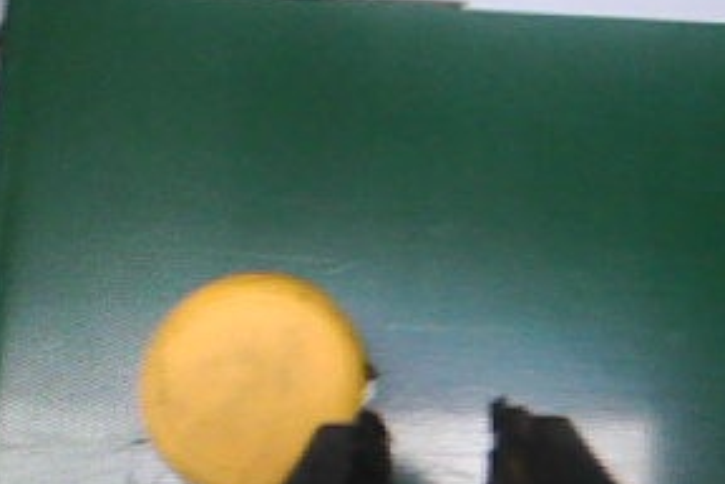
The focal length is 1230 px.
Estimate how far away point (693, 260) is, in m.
0.29
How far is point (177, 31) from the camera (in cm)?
29.4
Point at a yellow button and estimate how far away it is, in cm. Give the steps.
Location: (258, 361)
Opposite edges: (166, 457), (331, 298)
Span in the image = √((331 − 166)² + (457 − 298)²) = 229 px
True span ≈ 4.4 cm
Distance = focal length × true span / span in the image = 1230 × 4.4 / 229 = 23.6 cm
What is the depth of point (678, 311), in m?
0.29
